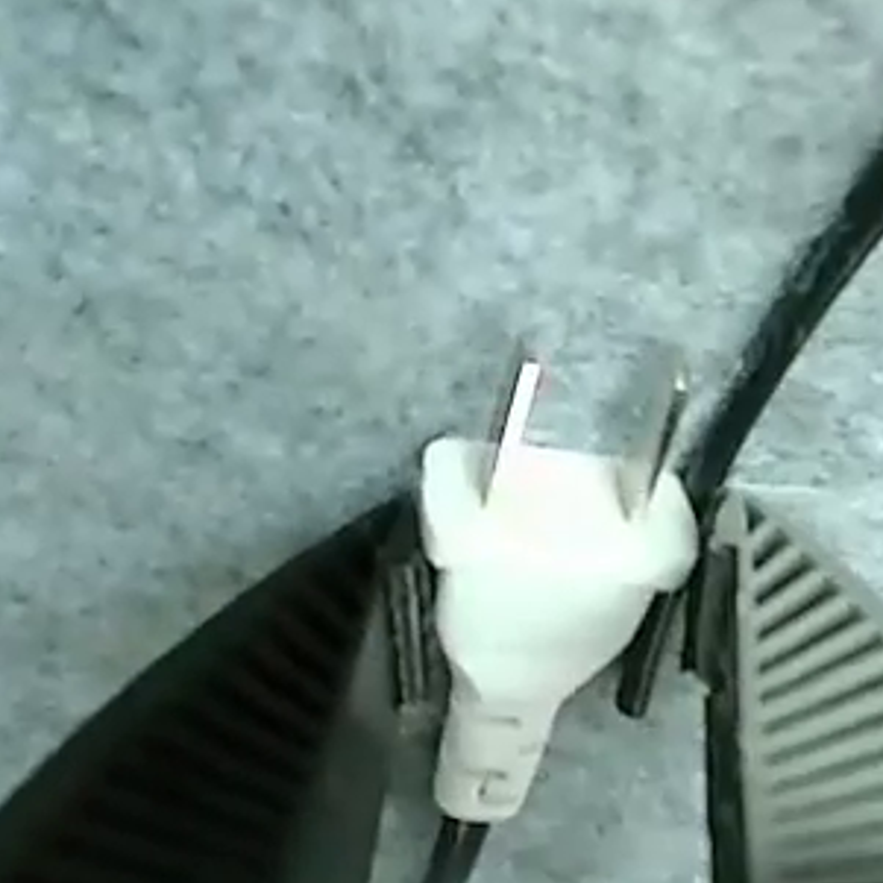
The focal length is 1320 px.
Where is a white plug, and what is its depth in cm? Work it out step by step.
Position in the image: (550, 541)
Edge pixels: (439, 596), (682, 583)
Apparent span = √((682 - 439)² + (596 - 583)²) = 243 px
Actual span ≈ 2.2 cm
Depth = focal length × actual span / apparent span = 1320 × 2.2 / 243 = 12.0 cm
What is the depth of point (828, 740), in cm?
9.3
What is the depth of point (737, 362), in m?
0.113
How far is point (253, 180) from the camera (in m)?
0.106
